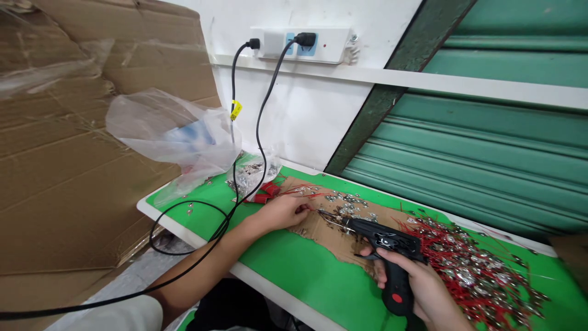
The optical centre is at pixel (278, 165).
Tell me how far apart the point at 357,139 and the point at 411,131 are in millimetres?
106

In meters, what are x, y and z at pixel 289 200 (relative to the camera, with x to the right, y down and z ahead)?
(0.023, 0.100, 0.313)

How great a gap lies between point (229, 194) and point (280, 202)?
0.172 metres

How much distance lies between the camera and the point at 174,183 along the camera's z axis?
422mm

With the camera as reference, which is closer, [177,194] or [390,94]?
[390,94]

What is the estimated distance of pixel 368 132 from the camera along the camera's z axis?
342 millimetres

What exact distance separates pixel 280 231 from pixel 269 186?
145mm

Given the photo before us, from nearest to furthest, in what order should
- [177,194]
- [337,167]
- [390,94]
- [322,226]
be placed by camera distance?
[390,94] < [322,226] < [177,194] < [337,167]

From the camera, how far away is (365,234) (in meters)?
0.280

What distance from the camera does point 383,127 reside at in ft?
1.099

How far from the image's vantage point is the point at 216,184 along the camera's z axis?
43.3cm

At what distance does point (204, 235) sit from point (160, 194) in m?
0.215

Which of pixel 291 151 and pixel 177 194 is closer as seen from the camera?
pixel 177 194

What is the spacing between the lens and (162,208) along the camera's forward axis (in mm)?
378

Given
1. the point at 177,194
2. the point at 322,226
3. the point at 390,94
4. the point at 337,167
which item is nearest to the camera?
the point at 390,94

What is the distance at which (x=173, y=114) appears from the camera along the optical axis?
34.6 cm

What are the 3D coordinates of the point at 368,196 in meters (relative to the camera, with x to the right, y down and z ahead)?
(0.262, 0.119, 0.424)

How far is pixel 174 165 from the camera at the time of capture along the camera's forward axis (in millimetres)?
438

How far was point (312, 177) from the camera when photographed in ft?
1.519

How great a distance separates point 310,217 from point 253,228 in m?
0.153

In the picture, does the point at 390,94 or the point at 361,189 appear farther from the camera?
the point at 361,189

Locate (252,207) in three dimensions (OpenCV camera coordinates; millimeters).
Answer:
(-72, 146, 387)

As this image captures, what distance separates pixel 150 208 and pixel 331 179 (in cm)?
52.2
